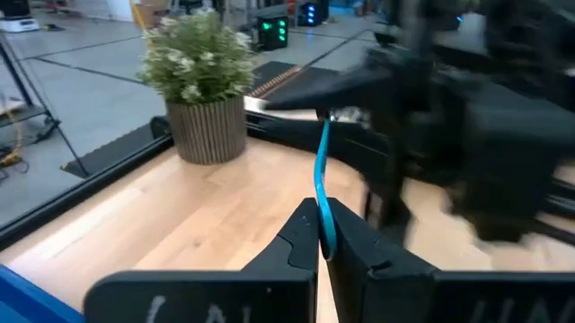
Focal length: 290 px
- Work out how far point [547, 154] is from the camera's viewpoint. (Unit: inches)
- 4.2 inches.
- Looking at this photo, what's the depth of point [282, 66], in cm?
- 393.9 centimeters.
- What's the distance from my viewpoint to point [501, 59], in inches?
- 6.8 inches.
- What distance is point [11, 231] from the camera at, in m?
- 0.364 meters.
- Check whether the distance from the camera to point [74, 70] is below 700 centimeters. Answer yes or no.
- Yes.
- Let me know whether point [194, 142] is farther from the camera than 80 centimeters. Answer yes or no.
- No.
